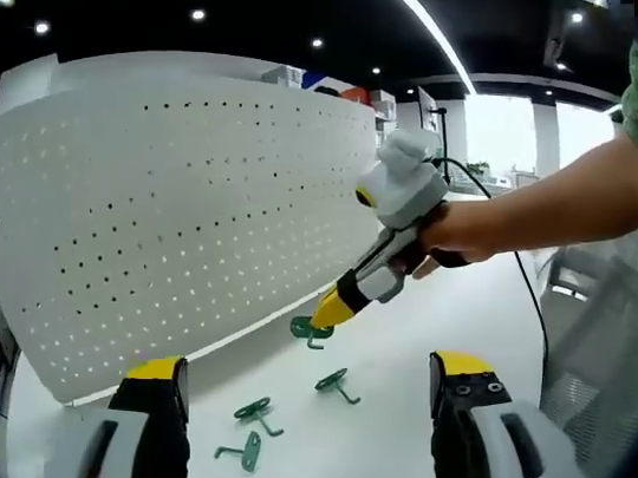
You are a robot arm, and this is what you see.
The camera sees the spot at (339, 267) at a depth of 52 cm.
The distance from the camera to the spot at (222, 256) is 31 cm.
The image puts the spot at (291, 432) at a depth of 20 cm.
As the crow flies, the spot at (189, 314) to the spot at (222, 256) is 9 cm.
